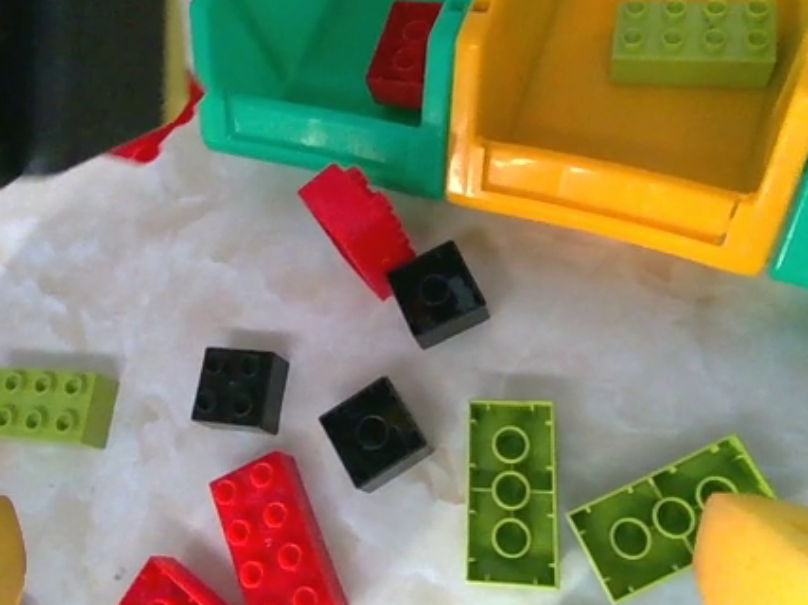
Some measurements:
Input: Viewing this photo on a small screen that starts at the top and scrolls down, which of the black square brick near column 438, row 293 or the lime eight-stud brick near column 693, row 40 comes into view last?
Output: the black square brick
Input: Which side of the black square brick near column 438, row 293 is the inner side, facing the lime eight-stud brick near column 693, row 40, in the image, right or left?
Output: right
Input: Reading the objects left to right like words in a sentence, does the lime eight-stud brick near column 693, row 40 come before or after the black square brick near column 438, row 293?
Output: after
Input: If this photo were flipped left-to-right, on which side would the yellow bin near column 612, row 197 appear, right or left?
Output: left
